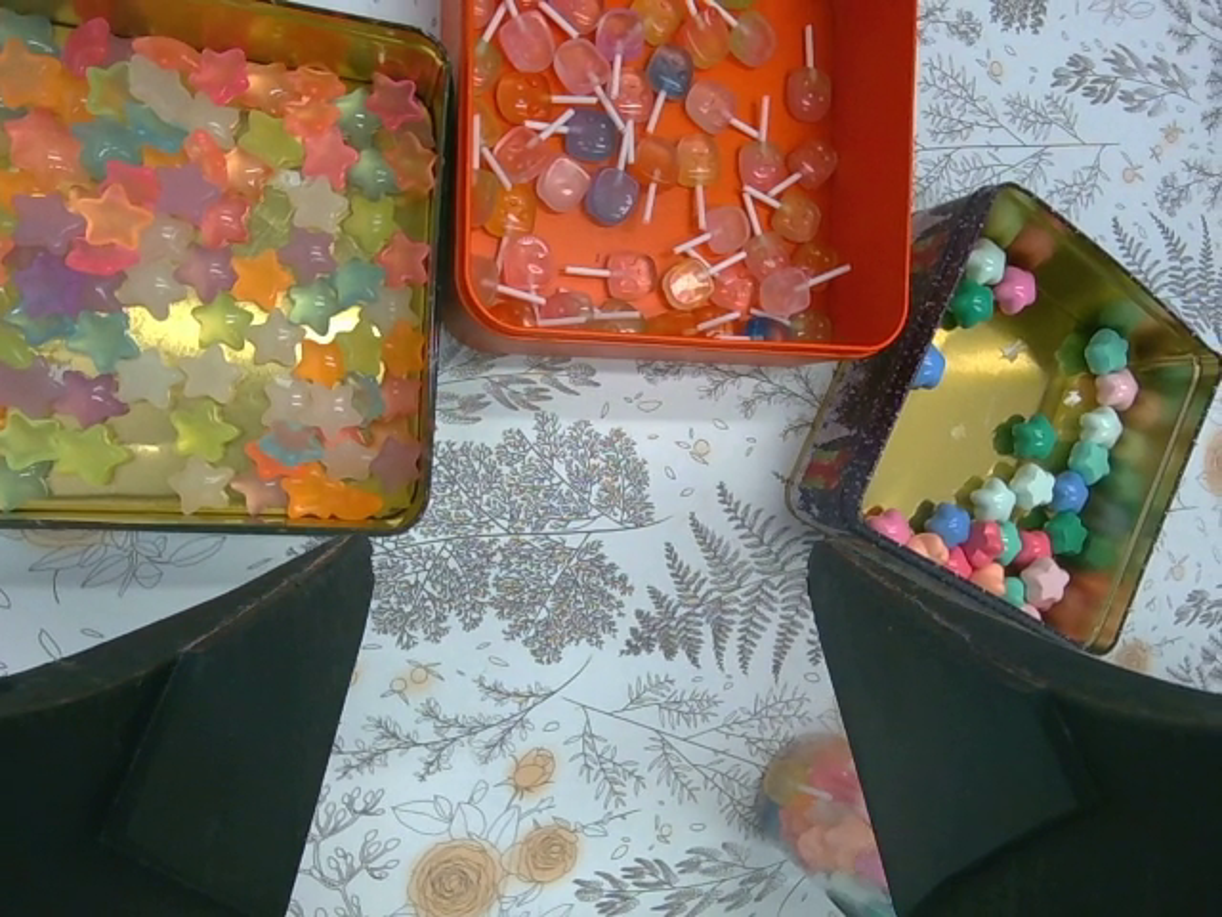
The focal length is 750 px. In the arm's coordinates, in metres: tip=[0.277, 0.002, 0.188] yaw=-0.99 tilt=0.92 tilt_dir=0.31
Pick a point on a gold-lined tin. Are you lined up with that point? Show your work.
Gold-lined tin: at (277, 33)
Going straight down, the gripper lands at: (456, 506)
Error right in the picture: about -0.067 m
Error up in the picture: about 0.165 m
Picture right, in the arm's axes = (cos(yaw), sin(yaw)) = (cos(-0.99), sin(-0.99)) = (0.549, -0.836)
Picture up, in the arm's axes = (-sin(yaw), cos(yaw)) = (0.836, 0.549)
Move = error right * picture right + error up * picture up = -0.067 * (0.549, -0.836) + 0.165 * (0.836, 0.549) = (0.101, 0.147) m
New position = tip + move = (0.277, 0.002) + (0.101, 0.147) = (0.378, 0.149) m
Length of the move = sqrt(0.101^2 + 0.147^2) = 0.178 m
Lined up (within 0.02 m)? 0.178 >= 0.02, so no
